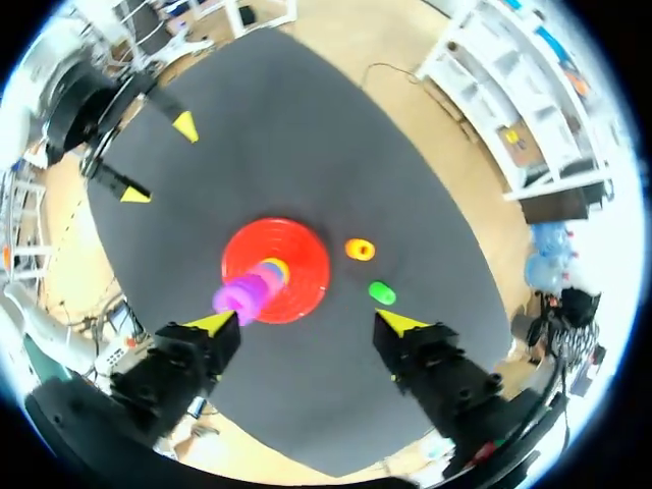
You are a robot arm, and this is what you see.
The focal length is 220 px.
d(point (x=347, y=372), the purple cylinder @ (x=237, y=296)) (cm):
30
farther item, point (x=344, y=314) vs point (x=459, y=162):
point (x=459, y=162)
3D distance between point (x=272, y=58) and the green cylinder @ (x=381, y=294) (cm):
52
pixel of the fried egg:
not in this picture
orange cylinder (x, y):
(x=359, y=250)
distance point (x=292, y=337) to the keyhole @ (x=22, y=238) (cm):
no keyhole in view
